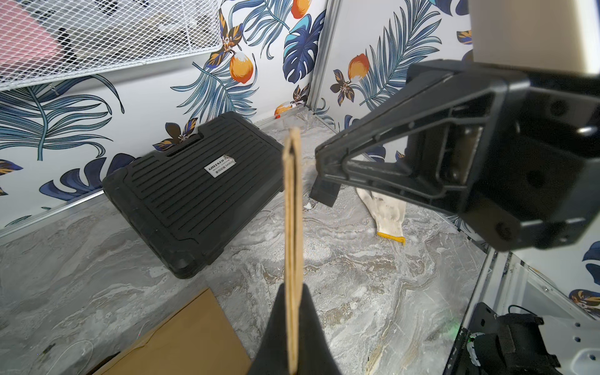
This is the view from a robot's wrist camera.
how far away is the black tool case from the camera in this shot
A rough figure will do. ~42 centimetres
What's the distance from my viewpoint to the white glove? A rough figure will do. ~57 centimetres
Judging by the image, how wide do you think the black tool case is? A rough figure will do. ~36 centimetres
